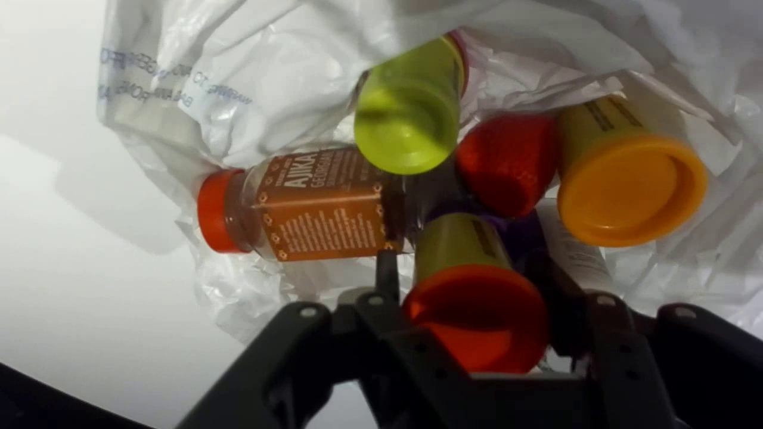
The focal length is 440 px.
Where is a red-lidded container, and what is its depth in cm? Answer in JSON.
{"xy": [477, 319], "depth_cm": 14.4}
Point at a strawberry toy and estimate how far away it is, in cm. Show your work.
Location: (506, 164)
Endpoints: (508, 114), (508, 217)
Apparent span = 217 - 114 = 103 px
Actual span ~ 4.4 cm
Distance from the camera = focal length * actual span / apparent span = 440 * 4.4 / 103 = 18.8 cm
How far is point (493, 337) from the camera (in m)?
0.145
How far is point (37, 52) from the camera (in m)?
0.209
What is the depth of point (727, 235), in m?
0.199
